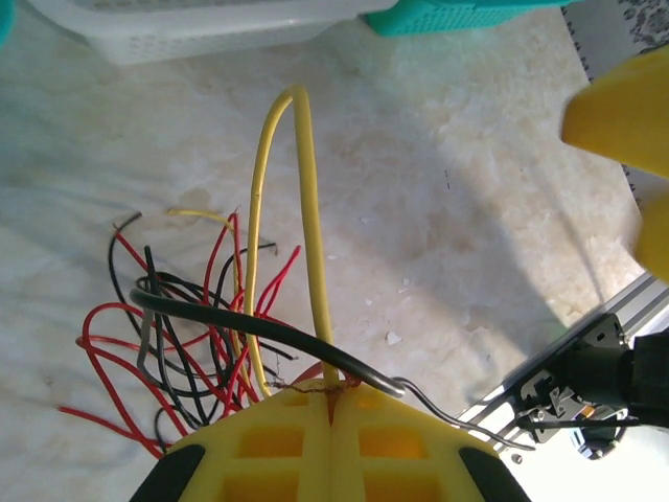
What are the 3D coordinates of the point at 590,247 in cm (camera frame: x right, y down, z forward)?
(34.2, -0.9, 53.1)

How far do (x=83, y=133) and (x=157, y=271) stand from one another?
11.7 centimetres

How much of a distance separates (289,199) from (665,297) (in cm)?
57.8

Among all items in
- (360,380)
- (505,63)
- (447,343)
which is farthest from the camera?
(505,63)

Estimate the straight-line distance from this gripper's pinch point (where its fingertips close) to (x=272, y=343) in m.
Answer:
0.256

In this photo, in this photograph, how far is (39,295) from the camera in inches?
11.00

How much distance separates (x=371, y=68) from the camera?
16.73 inches

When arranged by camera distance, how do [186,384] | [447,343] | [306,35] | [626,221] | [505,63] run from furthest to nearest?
[626,221] > [505,63] > [447,343] > [306,35] > [186,384]

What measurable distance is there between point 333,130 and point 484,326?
258mm

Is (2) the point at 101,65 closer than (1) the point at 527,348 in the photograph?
Yes

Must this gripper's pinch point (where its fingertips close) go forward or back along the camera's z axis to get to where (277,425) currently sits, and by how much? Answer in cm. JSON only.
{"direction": "back", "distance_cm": 2.2}

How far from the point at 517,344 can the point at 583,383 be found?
0.078 metres

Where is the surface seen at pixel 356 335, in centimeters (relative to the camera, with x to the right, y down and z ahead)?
(2.7, 7.3, 37.4)

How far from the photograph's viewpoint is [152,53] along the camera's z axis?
11.97 inches

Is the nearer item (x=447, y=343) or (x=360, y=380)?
(x=360, y=380)

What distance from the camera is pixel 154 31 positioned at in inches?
9.24

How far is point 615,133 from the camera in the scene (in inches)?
5.47

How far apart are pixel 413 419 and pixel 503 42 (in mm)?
576

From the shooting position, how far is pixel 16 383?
0.267m

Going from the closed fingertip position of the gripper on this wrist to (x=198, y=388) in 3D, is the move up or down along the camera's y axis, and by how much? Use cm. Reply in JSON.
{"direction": "down", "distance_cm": 6.8}

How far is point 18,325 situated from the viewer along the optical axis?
0.892 feet

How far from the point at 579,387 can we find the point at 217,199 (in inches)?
16.88

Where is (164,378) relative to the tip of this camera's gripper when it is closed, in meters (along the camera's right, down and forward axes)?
(-0.119, 0.056, 0.204)

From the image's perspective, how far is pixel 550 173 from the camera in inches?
20.45

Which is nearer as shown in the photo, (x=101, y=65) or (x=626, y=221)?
(x=101, y=65)

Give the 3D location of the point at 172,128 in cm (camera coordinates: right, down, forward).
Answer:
(-12.6, -10.3, 33.3)

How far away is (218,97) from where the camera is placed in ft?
1.156
